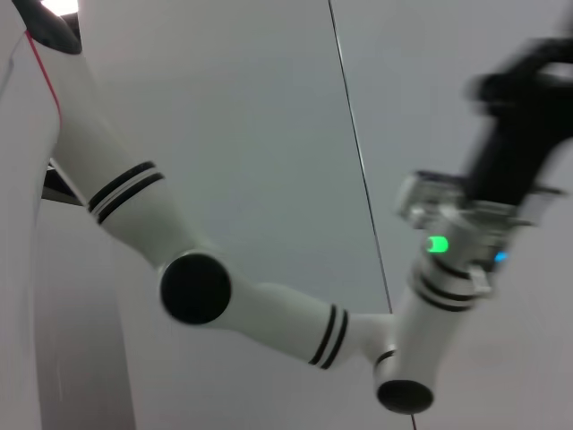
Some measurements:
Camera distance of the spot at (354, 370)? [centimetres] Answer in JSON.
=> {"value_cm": 79.6}
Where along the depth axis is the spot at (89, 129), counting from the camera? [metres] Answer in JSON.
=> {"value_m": 0.443}
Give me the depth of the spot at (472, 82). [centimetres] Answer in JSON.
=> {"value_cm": 84.0}
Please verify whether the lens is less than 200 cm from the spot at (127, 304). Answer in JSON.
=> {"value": true}
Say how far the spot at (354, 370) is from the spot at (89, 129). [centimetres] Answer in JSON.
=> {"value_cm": 52.7}
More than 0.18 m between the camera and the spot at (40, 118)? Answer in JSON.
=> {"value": true}
